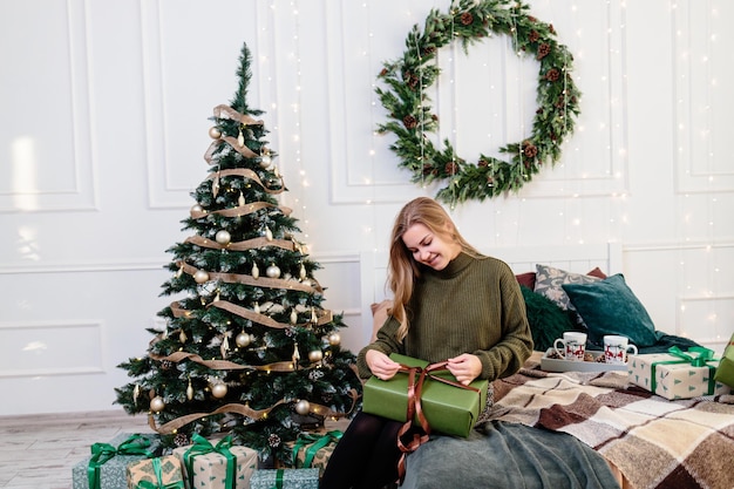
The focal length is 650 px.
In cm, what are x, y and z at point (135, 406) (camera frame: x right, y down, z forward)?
(-95, 66, 266)

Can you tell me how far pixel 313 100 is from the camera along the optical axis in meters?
3.37

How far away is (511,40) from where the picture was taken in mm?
3422

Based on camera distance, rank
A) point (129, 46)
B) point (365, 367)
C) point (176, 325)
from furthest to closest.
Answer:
point (129, 46) > point (176, 325) > point (365, 367)

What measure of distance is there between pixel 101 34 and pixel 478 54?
1951 millimetres

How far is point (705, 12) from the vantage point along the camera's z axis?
3.56 meters

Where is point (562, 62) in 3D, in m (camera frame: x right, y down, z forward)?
(1.02, -0.95, 3.38)

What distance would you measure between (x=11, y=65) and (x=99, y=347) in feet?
4.94

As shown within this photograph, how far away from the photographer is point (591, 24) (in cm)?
348

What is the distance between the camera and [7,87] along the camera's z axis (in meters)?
3.29

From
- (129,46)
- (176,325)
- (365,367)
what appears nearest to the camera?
(365,367)

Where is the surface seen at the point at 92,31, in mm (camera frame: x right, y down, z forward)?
(-1400, -1087, 3295)

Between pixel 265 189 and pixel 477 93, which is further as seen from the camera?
pixel 477 93

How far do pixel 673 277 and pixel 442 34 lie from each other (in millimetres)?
1846

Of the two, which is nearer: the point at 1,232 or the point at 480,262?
the point at 480,262

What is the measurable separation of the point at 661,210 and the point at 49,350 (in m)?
3.36

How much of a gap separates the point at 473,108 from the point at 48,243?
2.31 m

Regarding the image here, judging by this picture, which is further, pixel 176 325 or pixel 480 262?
pixel 176 325

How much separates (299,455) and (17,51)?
98.7 inches

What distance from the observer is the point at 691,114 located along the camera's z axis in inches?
141

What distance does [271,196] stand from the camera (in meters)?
2.85

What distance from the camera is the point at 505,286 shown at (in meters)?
2.06

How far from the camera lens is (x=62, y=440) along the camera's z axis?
3082 mm
